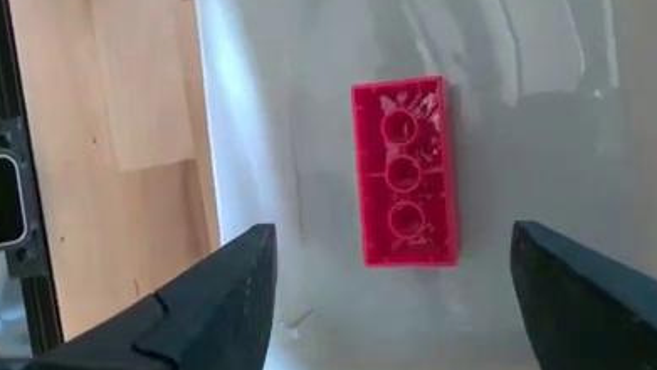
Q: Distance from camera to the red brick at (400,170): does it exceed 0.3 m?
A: Nope.
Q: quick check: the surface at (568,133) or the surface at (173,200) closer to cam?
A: surface at (568,133)
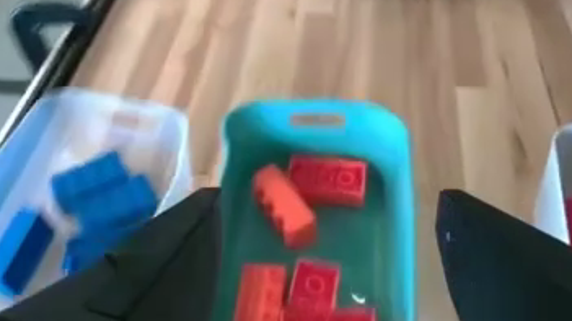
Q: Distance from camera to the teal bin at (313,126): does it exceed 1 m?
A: Nope.
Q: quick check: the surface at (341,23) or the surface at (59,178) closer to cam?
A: surface at (59,178)
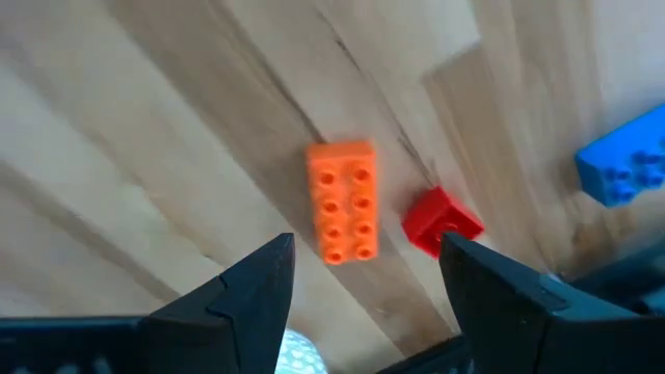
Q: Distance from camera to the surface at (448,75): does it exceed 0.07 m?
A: Yep.
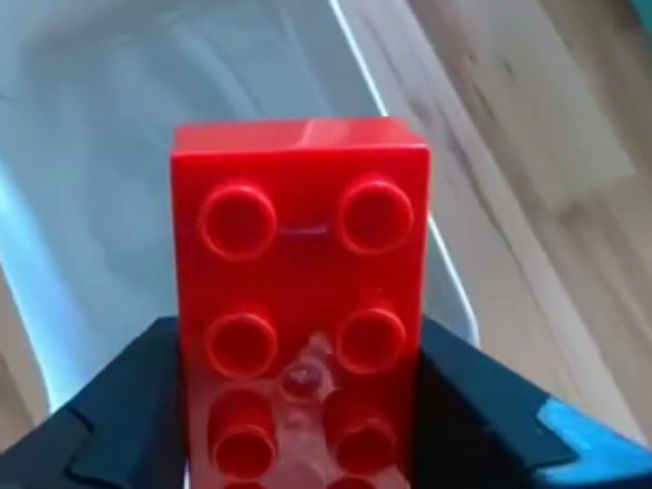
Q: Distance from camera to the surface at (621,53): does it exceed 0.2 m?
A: Yep.
